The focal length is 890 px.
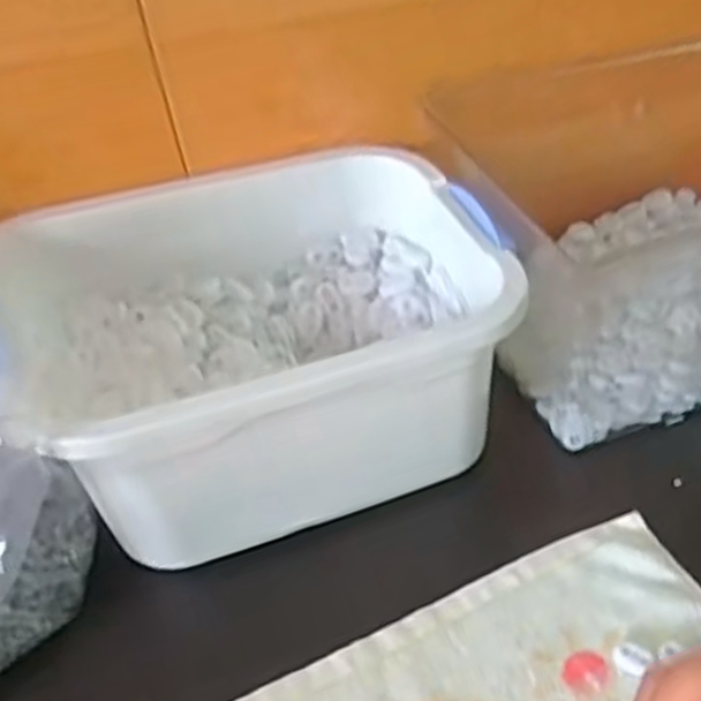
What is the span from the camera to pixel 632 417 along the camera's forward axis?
0.532 meters

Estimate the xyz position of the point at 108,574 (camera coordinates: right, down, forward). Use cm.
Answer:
(-12.5, 11.9, 48.7)

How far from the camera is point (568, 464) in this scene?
53.1 cm

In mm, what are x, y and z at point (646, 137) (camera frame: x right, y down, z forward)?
(215, -154, 661)

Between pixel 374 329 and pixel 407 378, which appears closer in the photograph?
pixel 407 378

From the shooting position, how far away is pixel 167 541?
47.1 centimetres

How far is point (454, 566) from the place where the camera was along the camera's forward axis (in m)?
0.521

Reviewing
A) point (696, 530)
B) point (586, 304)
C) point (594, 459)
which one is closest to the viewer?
point (696, 530)

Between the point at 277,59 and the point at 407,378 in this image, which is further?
the point at 277,59

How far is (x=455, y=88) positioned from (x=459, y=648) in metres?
0.347

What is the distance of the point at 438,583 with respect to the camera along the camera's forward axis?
1.701ft

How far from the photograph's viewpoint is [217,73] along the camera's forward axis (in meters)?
0.542

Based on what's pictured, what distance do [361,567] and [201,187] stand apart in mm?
233

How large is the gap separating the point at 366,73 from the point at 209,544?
285 millimetres

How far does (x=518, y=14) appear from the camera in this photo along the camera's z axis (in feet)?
1.915

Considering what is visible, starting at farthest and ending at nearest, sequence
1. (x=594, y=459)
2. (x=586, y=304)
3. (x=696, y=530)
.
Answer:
1. (x=586, y=304)
2. (x=594, y=459)
3. (x=696, y=530)

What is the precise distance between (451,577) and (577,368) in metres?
0.157

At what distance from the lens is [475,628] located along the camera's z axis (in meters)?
0.434

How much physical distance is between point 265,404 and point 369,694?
0.147 m

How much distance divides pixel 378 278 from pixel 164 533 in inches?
7.87

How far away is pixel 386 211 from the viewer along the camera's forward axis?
58.9 centimetres

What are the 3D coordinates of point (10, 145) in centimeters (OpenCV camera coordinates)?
(-17.0, -9.9, 54.4)

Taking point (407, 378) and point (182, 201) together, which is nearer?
point (407, 378)
